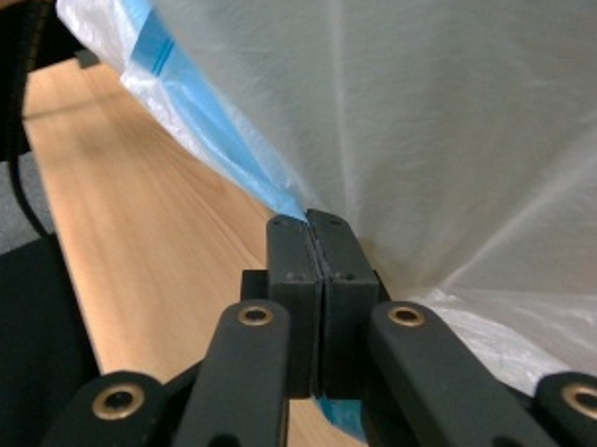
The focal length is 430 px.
Is it the spot at (207, 249) or the spot at (107, 121) that's closer to the camera?
The spot at (207, 249).

Is it the spot at (97, 60) or the spot at (166, 284) that's closer to the camera?
The spot at (166, 284).

Is it the spot at (172, 270) or the spot at (83, 343) that's closer to the camera?
The spot at (172, 270).

Less than 20 inches between the lens and the spot at (144, 276)?
Yes.

